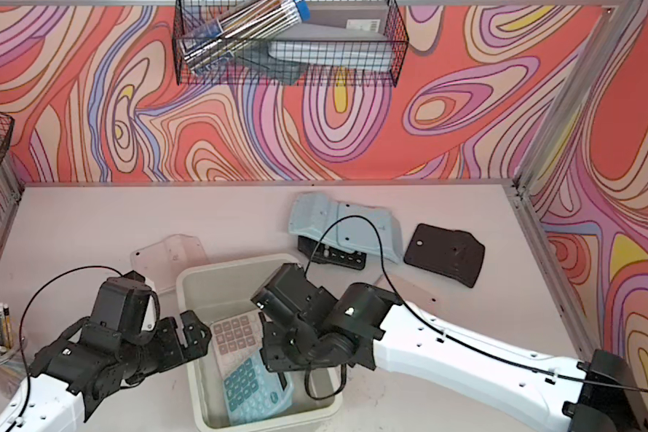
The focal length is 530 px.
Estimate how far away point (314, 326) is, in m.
0.60
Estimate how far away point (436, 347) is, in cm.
51.6
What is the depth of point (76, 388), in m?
0.54
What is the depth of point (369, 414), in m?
0.89
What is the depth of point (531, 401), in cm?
45.4
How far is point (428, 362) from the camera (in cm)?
50.9
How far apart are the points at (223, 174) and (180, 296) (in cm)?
45.6
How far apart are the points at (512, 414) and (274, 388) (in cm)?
37.2
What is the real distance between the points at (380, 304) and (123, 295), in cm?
29.0
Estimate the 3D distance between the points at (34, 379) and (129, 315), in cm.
13.1
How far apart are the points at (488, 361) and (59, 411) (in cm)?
40.9
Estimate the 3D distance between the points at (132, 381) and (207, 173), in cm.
61.2
